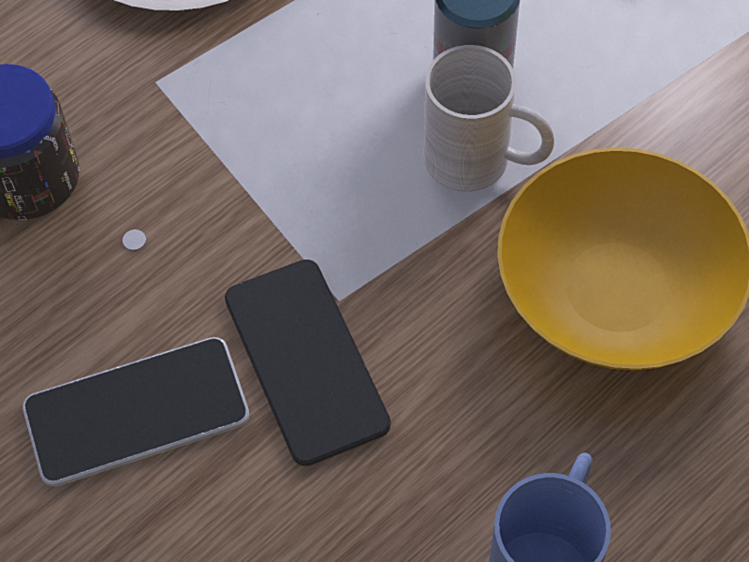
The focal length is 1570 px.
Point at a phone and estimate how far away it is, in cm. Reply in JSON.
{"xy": [135, 411], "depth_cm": 116.7}
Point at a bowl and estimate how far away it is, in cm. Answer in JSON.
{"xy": [624, 258], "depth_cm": 122.8}
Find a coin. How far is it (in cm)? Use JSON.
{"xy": [134, 240], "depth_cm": 124.6}
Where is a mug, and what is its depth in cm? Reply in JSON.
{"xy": [480, 138], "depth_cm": 120.0}
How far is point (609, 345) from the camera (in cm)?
118.9
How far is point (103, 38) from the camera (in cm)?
134.7
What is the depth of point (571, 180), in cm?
122.6
